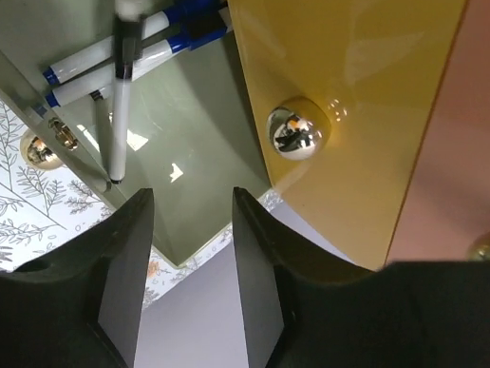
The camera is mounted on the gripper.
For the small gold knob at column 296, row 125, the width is 2.1 cm.
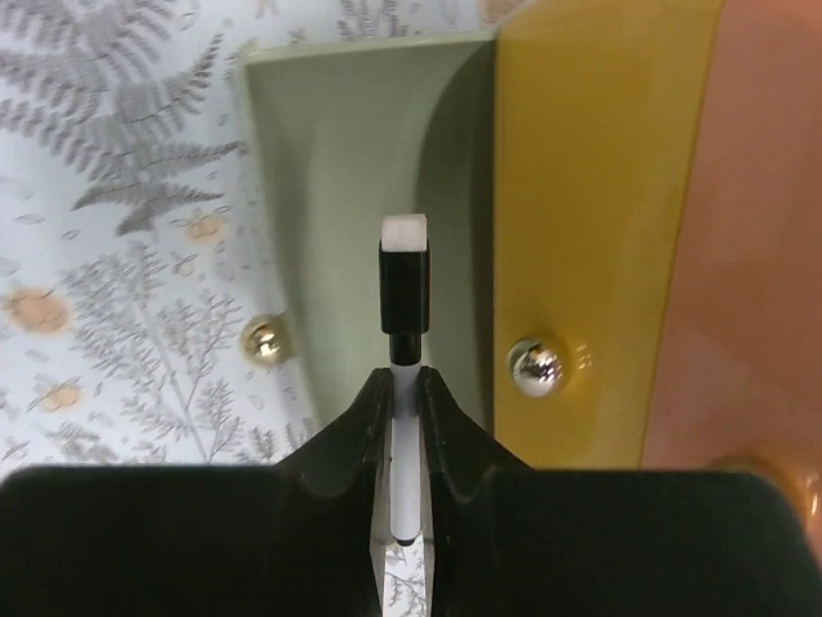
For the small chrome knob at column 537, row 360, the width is 2.1 cm.
